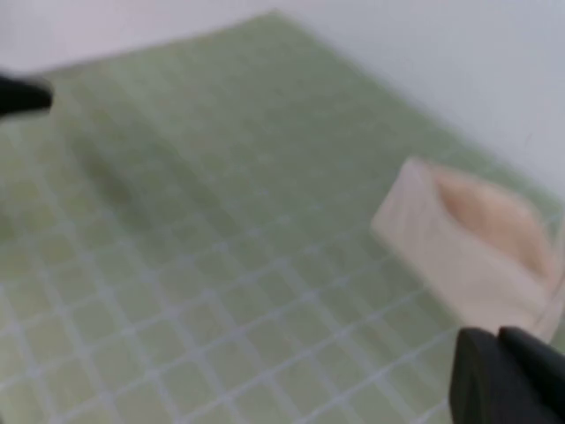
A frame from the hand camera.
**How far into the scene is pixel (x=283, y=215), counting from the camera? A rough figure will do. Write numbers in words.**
fifty-one centimetres

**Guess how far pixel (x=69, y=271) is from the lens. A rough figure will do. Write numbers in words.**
forty-five centimetres

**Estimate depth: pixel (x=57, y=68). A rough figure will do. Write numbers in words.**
sixty centimetres

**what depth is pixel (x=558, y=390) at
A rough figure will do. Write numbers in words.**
nine centimetres

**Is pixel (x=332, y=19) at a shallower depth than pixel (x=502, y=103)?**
nope

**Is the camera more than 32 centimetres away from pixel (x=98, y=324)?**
yep

